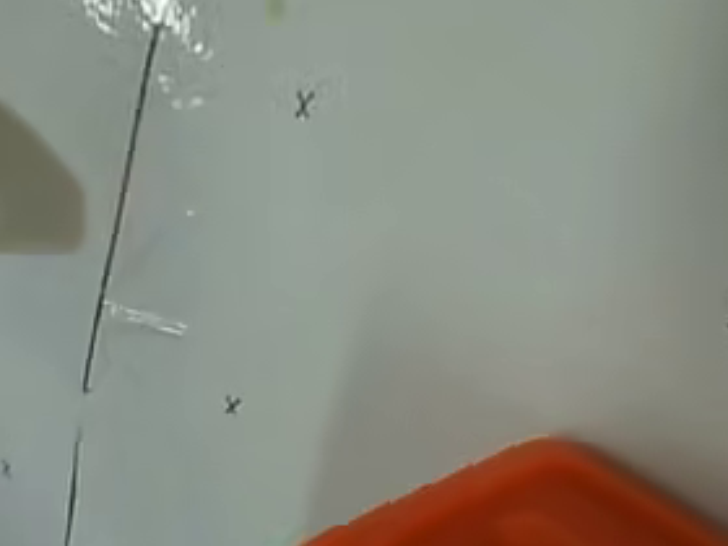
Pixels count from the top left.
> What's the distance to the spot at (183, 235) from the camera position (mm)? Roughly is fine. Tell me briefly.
I'd estimate 167 millimetres.
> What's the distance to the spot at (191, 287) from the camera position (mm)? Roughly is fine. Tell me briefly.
I'd estimate 167 millimetres.
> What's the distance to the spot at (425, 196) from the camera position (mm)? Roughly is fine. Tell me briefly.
I'd estimate 139 millimetres.
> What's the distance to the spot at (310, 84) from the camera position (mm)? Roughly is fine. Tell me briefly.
I'd estimate 148 millimetres.
